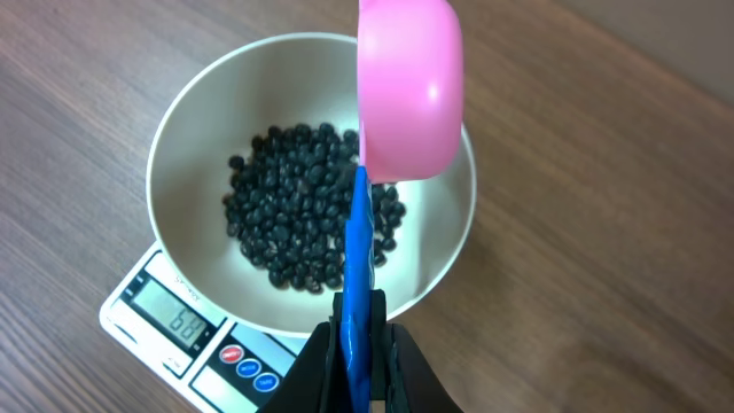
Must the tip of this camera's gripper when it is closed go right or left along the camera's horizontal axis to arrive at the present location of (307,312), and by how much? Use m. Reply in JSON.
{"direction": "left", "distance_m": 0.031}

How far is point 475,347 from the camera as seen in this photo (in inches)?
10.63

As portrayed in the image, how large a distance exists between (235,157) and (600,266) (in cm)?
29.0

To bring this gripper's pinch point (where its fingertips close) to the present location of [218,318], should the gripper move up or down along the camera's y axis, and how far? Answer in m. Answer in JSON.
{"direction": "down", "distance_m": 0.039}

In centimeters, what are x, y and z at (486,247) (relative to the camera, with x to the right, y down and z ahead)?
(9.8, 3.2, 29.3)

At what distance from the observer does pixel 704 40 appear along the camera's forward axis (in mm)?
368

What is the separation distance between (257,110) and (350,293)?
0.616 ft

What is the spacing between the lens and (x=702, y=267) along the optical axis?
30.1 centimetres

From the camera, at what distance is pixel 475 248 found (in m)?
0.292

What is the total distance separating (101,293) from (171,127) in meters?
0.148

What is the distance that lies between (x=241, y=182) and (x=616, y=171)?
312mm

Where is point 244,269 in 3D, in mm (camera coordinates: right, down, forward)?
(-72, 38, 226)

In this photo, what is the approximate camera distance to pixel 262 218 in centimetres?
23.6

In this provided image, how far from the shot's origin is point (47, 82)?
0.307 metres

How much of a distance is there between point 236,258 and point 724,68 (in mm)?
476

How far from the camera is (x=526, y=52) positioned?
35.3 centimetres

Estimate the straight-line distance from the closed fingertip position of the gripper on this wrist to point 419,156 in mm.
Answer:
67

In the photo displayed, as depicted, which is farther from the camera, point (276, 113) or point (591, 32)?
point (591, 32)

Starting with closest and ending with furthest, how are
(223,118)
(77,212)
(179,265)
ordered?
(179,265), (223,118), (77,212)

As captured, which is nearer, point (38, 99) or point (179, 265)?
point (179, 265)

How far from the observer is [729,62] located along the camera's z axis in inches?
14.16

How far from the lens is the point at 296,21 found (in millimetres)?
344

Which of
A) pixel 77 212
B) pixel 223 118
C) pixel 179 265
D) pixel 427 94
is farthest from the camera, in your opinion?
pixel 77 212

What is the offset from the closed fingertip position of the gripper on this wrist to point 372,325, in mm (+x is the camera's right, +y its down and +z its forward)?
(2, -7, -8)

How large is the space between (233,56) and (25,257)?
0.216 m

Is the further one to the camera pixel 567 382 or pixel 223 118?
pixel 567 382

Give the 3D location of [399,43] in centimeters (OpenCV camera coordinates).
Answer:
(1.2, -5.2, 11.7)
